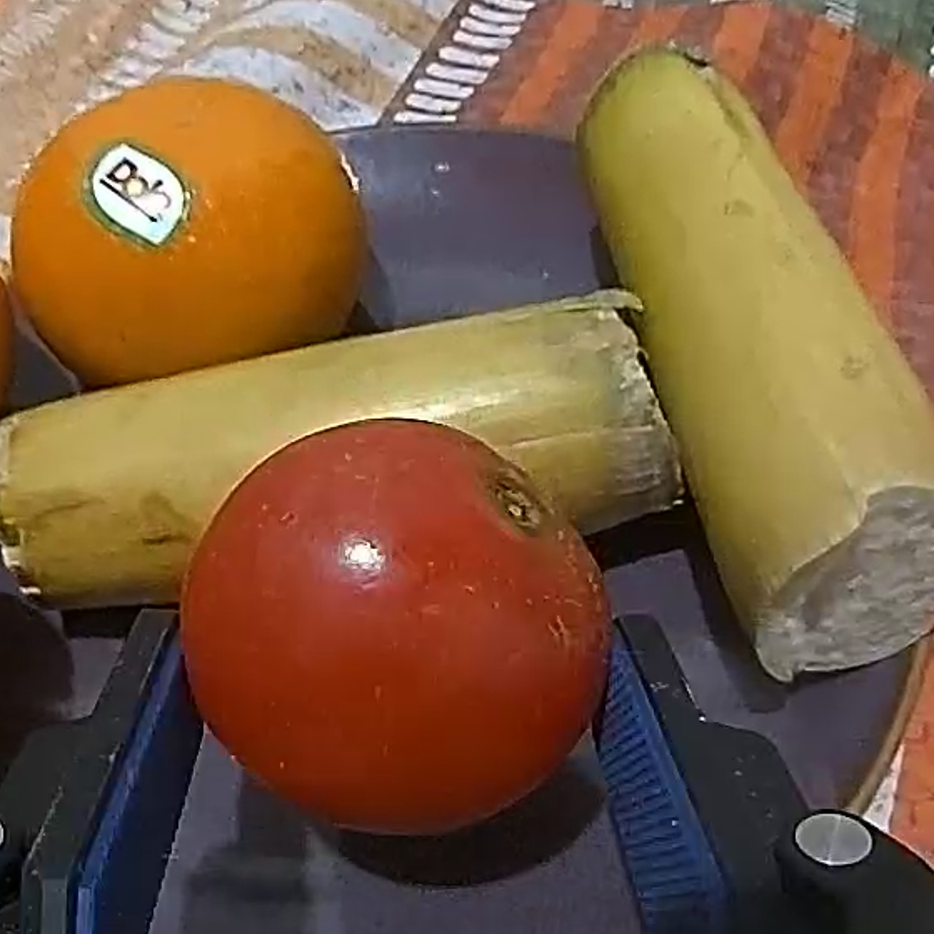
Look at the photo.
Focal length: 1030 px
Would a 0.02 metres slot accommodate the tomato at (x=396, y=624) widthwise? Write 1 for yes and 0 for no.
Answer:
0
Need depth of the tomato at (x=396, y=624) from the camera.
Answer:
Depth: 4 inches.
